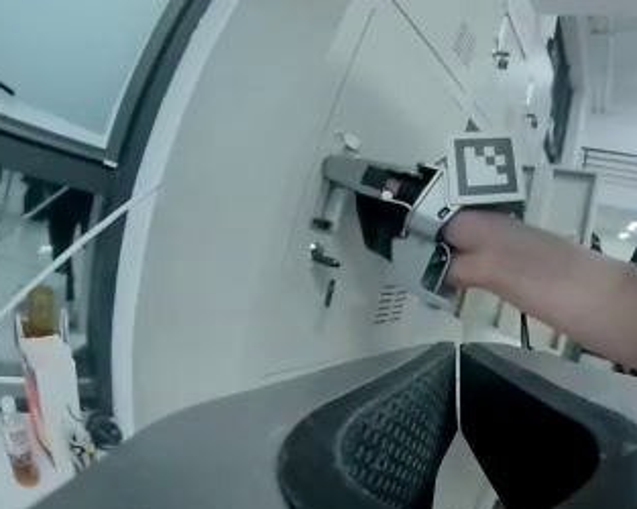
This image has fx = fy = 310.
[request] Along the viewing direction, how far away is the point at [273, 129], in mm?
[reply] 309
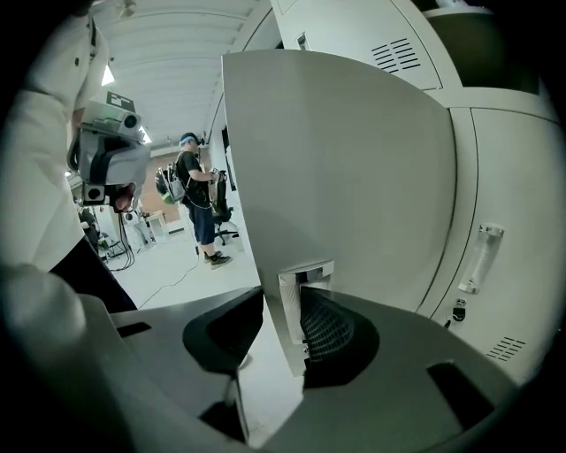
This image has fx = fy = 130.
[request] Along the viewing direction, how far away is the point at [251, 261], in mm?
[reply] 1573
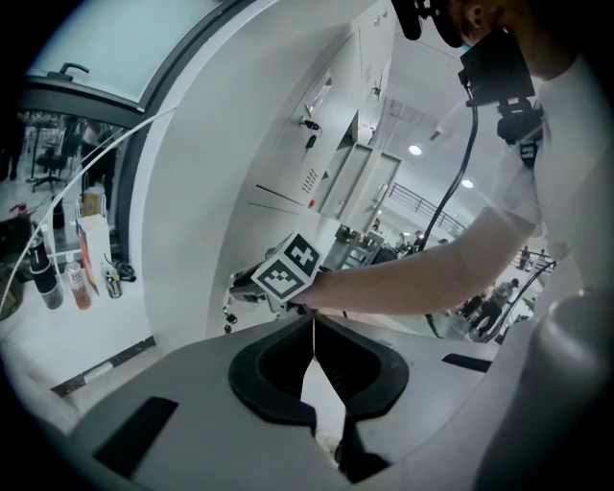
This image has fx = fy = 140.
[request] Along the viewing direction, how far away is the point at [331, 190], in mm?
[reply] 714
